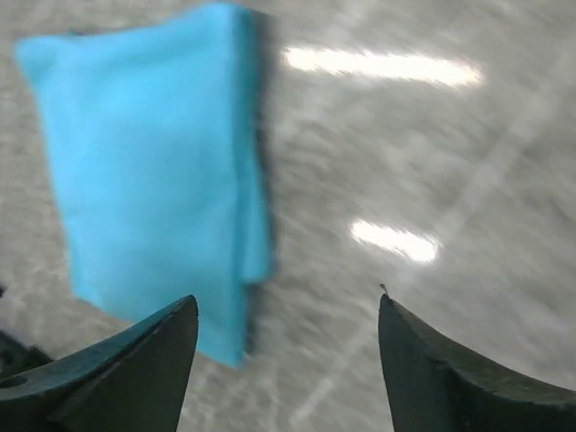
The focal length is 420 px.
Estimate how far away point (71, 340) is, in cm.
47.0
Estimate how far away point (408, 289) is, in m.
0.240
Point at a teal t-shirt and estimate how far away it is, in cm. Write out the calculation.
Position in the image: (153, 161)
Edges: (138, 27), (200, 352)
Apparent size = sqrt((200 - 138)**2 + (352 - 27)**2) = 331 px
True size ~ 22.8 cm
Depth = focal length * true size / apparent size = 420 * 22.8 / 331 = 28.9 cm
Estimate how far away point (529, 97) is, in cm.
18.6
